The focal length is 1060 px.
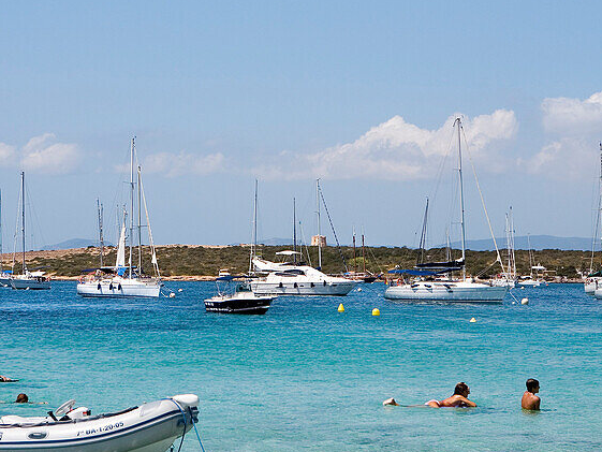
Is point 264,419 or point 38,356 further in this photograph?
point 38,356

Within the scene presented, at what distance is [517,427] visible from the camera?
24.3 metres

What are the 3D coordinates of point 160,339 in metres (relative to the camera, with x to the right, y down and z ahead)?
(-6.62, 5.35, 50.09)

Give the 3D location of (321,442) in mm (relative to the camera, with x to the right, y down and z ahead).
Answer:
(398, 4397, 22012)

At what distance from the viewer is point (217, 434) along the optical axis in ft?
75.1

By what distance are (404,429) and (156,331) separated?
3373cm

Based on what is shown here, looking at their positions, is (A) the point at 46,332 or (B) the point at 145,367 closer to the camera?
(B) the point at 145,367

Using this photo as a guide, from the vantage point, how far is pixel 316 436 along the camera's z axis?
22.8 m

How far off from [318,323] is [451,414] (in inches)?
1516

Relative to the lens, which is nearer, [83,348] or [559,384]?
[559,384]

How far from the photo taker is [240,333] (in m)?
55.0

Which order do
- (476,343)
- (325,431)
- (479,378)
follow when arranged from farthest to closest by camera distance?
1. (476,343)
2. (479,378)
3. (325,431)

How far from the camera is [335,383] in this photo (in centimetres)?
3260

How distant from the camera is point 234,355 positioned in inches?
1650

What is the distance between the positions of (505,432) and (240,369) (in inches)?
564

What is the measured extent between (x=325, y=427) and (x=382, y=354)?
769 inches

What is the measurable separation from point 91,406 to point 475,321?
42.2 metres

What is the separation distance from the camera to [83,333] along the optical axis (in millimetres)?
54062

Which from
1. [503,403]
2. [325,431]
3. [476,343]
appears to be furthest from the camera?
[476,343]

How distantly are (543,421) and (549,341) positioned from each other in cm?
2598

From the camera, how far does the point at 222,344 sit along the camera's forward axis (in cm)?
4792

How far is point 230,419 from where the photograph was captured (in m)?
25.1

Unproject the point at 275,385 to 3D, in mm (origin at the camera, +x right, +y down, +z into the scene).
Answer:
(-777, 4714, 31787)
